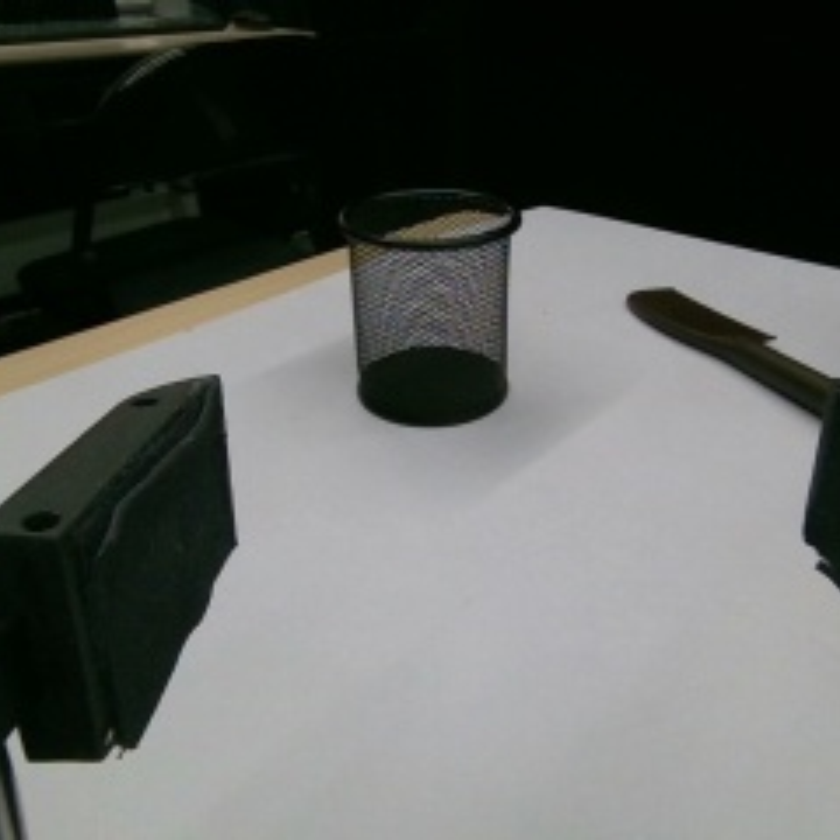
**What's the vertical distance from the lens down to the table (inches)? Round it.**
It's 8 inches up.

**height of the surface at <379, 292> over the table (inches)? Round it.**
Its height is 3 inches.

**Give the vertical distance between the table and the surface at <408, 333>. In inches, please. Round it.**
It's 2 inches up.

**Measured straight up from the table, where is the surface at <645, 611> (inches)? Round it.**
Its height is 0 inches.

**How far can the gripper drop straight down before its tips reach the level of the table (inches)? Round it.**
I'd estimate 6 inches.

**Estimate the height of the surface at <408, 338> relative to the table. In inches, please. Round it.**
Its height is 2 inches.

